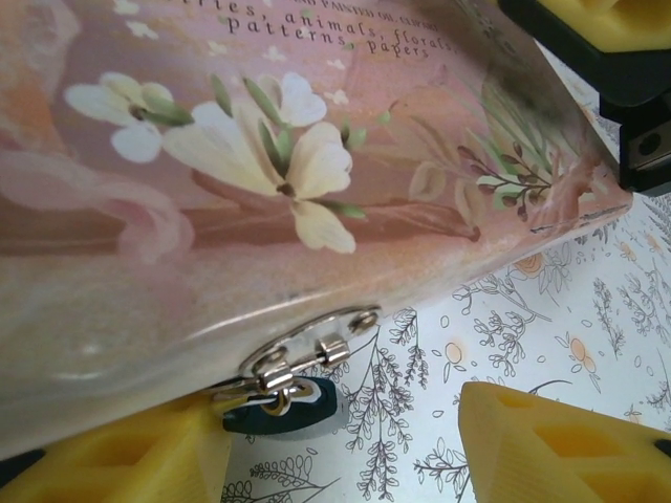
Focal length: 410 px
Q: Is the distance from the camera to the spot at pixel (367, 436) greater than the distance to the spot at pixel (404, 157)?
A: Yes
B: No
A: A: Yes
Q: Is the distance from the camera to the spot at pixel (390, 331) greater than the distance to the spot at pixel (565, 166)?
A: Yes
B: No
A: A: Yes
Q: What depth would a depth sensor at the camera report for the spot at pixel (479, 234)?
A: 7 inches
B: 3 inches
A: B: 3 inches
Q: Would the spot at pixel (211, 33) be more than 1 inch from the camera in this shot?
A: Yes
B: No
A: A: Yes
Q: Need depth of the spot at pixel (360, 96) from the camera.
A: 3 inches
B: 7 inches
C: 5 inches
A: A: 3 inches
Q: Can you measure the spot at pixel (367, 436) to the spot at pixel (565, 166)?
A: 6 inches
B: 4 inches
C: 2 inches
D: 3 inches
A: B: 4 inches
